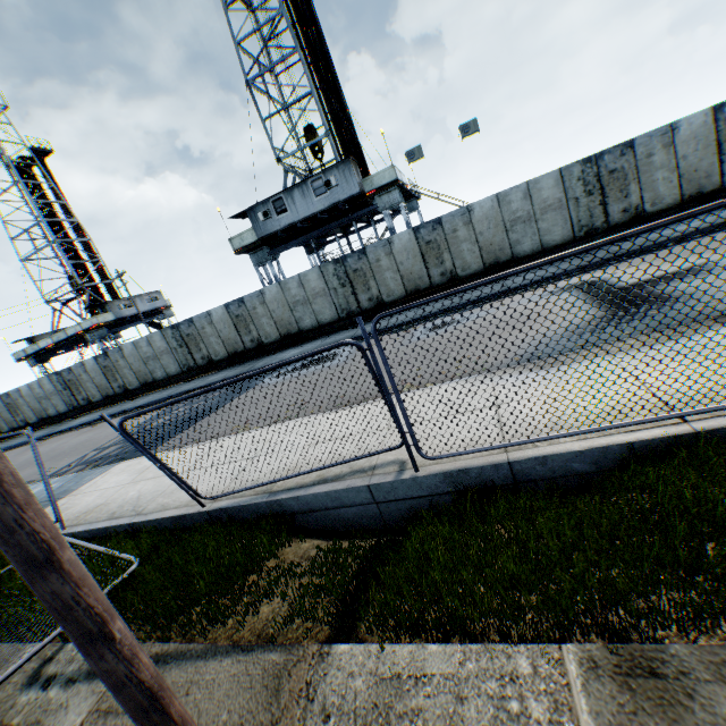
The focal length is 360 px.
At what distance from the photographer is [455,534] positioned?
12.4 feet

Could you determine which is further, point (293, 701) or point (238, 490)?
point (238, 490)

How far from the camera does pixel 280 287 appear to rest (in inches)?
747

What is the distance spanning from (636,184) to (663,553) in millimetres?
16146

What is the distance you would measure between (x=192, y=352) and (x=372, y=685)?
72.1ft

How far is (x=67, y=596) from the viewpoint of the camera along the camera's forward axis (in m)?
1.88

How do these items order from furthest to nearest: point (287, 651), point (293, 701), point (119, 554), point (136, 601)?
1. point (119, 554)
2. point (136, 601)
3. point (287, 651)
4. point (293, 701)

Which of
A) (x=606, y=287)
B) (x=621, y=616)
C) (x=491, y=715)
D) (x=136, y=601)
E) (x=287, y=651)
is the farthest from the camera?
(x=606, y=287)

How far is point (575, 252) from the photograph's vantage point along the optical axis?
354 cm

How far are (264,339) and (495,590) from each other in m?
18.7

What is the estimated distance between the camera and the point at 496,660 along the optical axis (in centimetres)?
250

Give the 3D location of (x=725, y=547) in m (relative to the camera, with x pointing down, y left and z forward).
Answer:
(1.31, -2.57, 2.58)

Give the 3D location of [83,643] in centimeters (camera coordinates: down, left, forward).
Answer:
(149, 149, 193)

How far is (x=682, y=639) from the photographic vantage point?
2.38 metres

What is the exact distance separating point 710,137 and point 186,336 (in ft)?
82.8

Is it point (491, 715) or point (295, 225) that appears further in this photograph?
point (295, 225)

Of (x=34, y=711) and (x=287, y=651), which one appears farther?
(x=34, y=711)

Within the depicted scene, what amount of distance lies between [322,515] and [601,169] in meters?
16.3

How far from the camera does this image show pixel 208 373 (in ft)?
71.5

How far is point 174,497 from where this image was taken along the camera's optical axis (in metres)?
6.97

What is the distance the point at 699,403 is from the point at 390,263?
572 inches

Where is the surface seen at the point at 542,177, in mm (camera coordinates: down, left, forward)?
(-7453, -7225, 14586)

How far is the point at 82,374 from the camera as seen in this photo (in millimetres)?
24688
